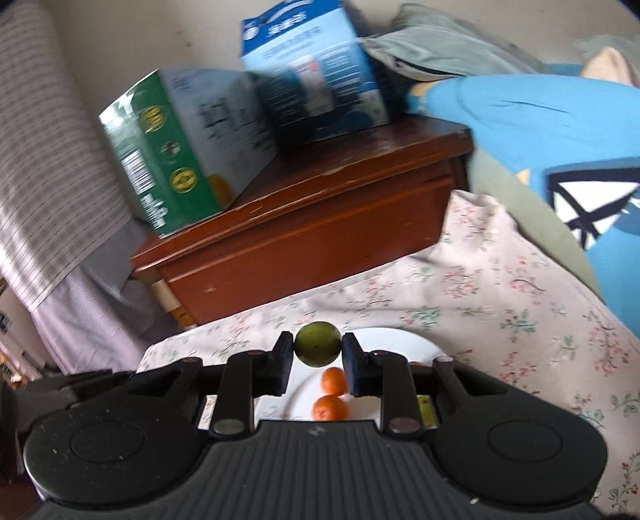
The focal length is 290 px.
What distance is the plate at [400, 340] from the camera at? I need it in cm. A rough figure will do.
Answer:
It's 30 centimeters away.
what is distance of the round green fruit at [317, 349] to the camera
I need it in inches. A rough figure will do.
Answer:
Estimated at 5 inches.
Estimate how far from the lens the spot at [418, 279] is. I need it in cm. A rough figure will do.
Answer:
I'd say 37 centimeters.
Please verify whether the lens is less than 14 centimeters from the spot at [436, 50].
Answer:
nope
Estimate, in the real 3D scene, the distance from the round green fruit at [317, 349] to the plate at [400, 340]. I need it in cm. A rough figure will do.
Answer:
Roughly 19 centimeters.
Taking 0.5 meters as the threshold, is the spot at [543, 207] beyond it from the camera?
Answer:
nope
